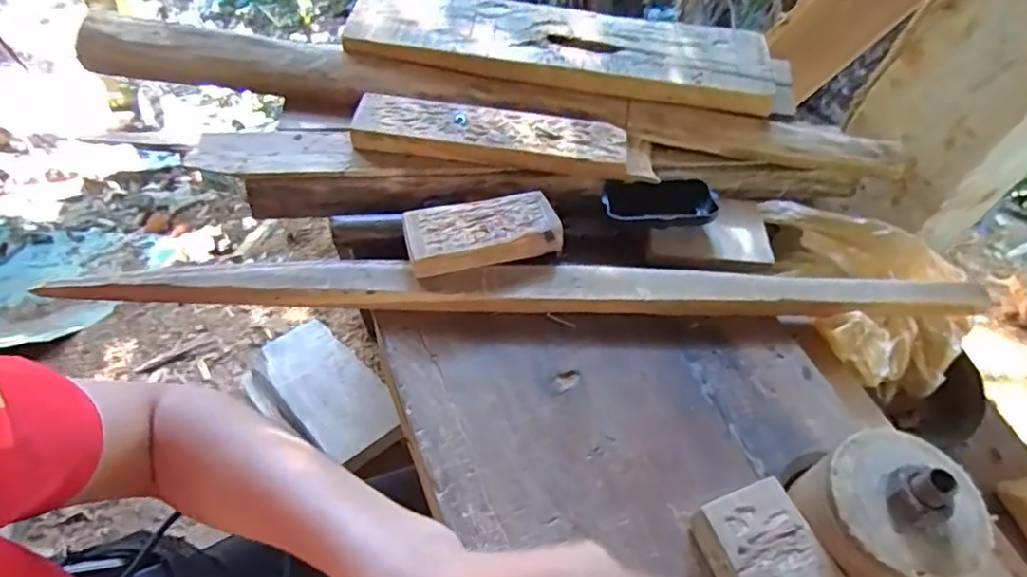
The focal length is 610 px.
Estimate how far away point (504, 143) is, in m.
0.604
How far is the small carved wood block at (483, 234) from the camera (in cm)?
56.1
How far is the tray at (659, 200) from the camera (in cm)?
59.9
